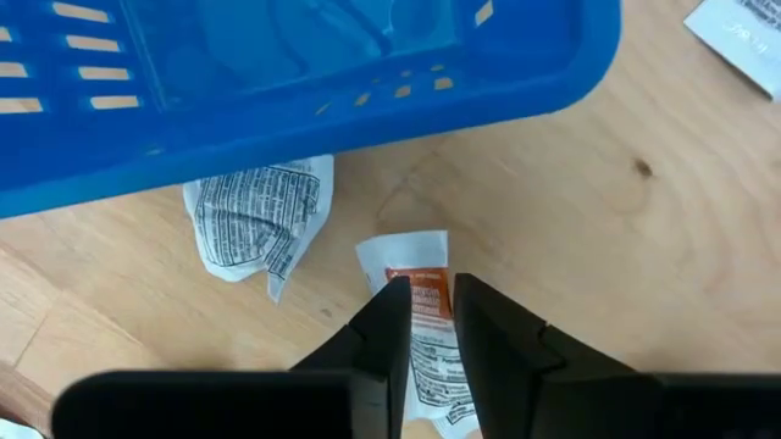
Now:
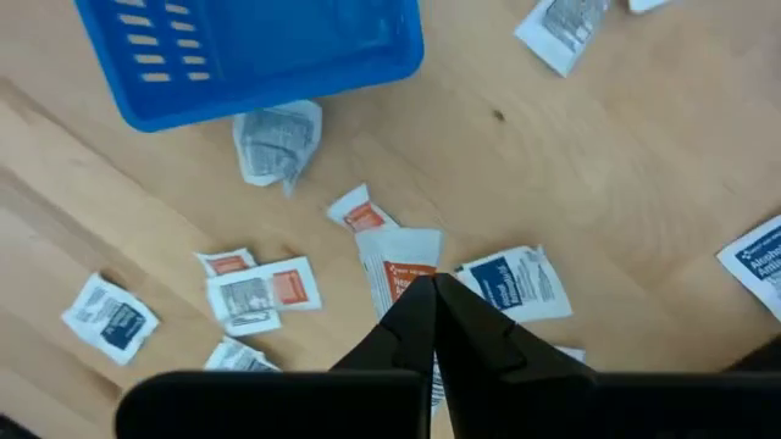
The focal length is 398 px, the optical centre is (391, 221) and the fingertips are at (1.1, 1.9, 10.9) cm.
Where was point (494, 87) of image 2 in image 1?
[639, 119]
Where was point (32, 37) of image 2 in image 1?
out of view
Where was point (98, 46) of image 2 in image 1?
out of view
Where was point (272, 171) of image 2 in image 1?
[249, 258]
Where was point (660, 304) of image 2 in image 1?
out of view
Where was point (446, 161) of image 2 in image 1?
[544, 243]
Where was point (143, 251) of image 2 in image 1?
[51, 369]
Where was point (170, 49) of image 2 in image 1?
[46, 53]
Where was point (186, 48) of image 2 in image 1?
[86, 51]
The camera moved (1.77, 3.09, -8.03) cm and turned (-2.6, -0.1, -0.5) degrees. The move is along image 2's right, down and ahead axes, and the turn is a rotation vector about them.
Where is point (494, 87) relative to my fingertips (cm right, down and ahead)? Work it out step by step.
Match in image 1: (639, 119)
Lens distortion: small
Without the rotation = (639, 119) rotated by (2.6, 0.1, 0.5) degrees = (644, 102)
Disparity in x = 644 - 494 = 150 px
Pixels from centre = 644 - 391 = 253 px
Depth = (focal length · move right - pixels from centre · move ahead) / disparity = (398 · 1.77 - 253 · (-8.03)) / 150 = (704.46 - (-2031.59)) / 150 = 2736.05 / 150 = 18.2 cm
Right of the camera = (x - centre x) · depth / focal length = (494 - 391) · 18.2 / 398 = 4.7 cm
Down from the camera = (y - centre y) · depth / focal length = (87 - 221) · 18.2 / 398 = -6.1 cm
Offset = (right, down, depth) - fingertips = (4.7, -6.1, 18.2) - (1.1, 1.9, 10.9) = (3.6, -8.0, 7.3) cm
Between the fingers? no
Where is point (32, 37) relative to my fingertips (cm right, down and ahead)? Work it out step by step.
Match in image 1: out of view, so can't triangulate
Estimated depth ≈ 19.5 cm
Right of the camera ≈ -17.8 cm
Down from the camera ≈ -9.2 cm
Offset = (right, down, depth) - fingertips = (-17.8, -9.2, 19.5) - (1.1, 1.9, 10.9) = (-18.9, -11.1, 8.6) cm
Between the fingers? no
